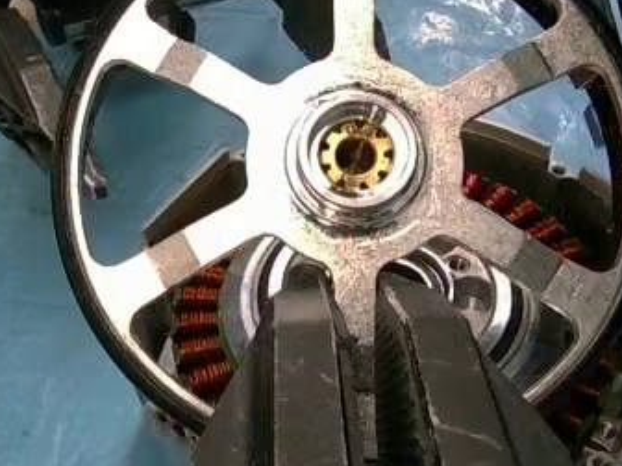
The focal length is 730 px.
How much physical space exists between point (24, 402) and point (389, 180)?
3.92 inches

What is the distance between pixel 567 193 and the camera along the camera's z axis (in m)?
0.13

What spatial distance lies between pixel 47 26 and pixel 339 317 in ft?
0.46

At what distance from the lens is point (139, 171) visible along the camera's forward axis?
0.20 m

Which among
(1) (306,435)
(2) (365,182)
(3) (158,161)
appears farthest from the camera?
(3) (158,161)

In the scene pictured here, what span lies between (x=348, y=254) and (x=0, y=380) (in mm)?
99

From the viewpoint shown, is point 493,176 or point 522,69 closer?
point 522,69

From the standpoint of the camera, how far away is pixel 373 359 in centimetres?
9.3

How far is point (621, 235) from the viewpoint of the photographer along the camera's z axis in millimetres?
100

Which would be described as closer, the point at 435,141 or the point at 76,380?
the point at 435,141

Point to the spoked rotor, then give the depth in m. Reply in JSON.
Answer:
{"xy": [237, 34], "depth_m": 0.248}

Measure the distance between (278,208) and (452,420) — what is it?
0.127ft

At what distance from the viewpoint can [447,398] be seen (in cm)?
7.1

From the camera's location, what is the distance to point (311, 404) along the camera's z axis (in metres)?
0.07

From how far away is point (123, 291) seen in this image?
0.09 metres

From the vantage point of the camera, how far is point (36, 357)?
0.524ft

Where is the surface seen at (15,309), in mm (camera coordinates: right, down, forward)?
(-70, 18, 170)

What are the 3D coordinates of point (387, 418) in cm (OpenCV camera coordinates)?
(0.8, 2.0, 7.8)
